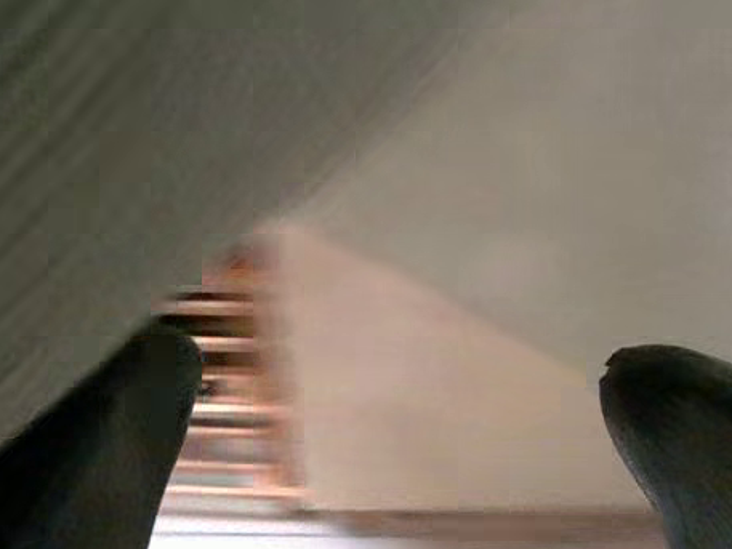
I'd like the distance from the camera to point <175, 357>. ~3.5 inches
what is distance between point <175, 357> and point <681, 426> ~2.6 inches
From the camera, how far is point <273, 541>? ~28.9 inches
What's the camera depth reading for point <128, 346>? ~3.3 inches
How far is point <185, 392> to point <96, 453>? ~1.0 inches
